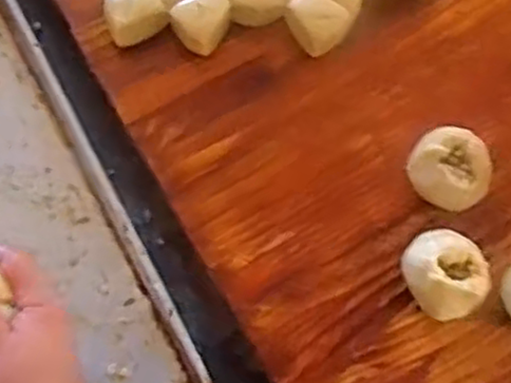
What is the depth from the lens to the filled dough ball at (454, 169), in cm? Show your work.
Edges: (405, 169), (493, 169)
True span parallel to the image plane ≈ 8.2 cm
Span in pixels = 493 − 405 = 88 px
Focal length ≈ 750 px
Depth = focal length × true span / span in pixels = 750 × 8.2 / 88 = 69.9 cm
